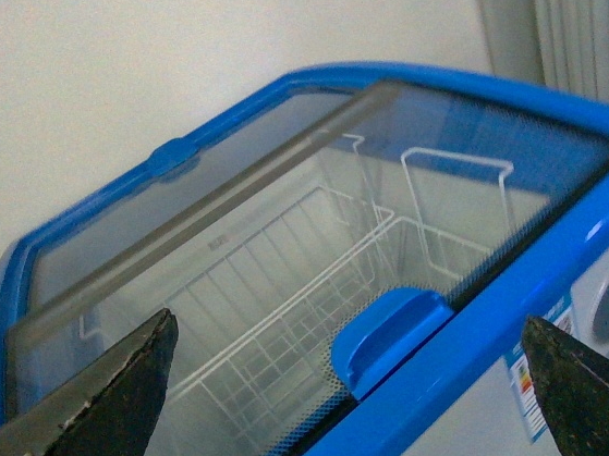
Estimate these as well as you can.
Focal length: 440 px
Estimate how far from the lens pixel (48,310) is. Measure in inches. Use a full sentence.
The camera is separated from pixel (48,310) by 16 in.
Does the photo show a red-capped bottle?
No
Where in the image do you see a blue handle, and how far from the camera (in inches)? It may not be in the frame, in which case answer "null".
(391,333), 10 in
